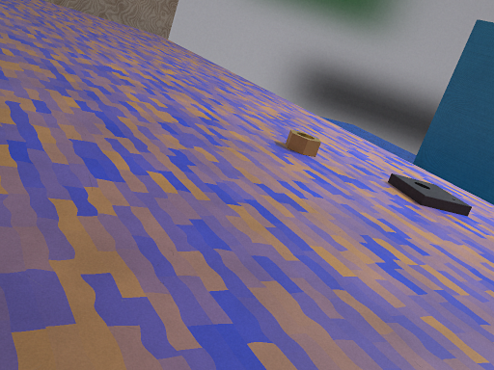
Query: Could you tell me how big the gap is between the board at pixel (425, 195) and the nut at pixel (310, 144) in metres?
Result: around 0.081 meters
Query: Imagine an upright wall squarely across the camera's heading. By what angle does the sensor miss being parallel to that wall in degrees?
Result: around 16°
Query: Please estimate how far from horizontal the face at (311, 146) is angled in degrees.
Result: around 89°
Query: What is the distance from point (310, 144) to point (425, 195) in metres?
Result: around 0.125 meters
